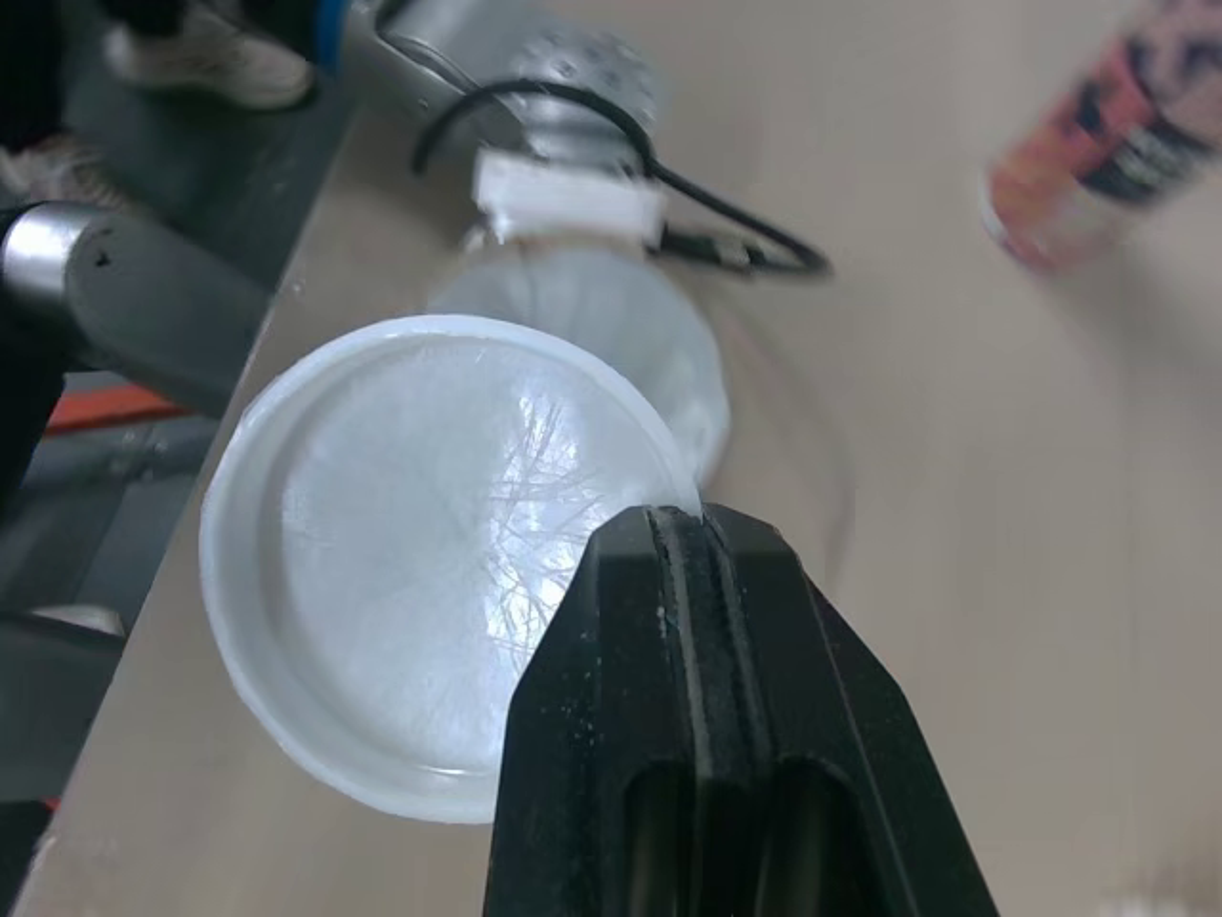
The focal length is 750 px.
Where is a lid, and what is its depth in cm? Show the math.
Pixel: (384, 574)
Endpoints: (281, 745), (556, 339)
Apparent span = sqrt((556 - 281)**2 + (745 - 339)**2) = 490 px
True span ~ 6.8 cm
Depth = focal length * true span / apparent span = 750 * 6.8 / 490 = 10.4 cm
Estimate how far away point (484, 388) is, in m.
0.109
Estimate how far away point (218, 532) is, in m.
0.102
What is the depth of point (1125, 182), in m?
0.312
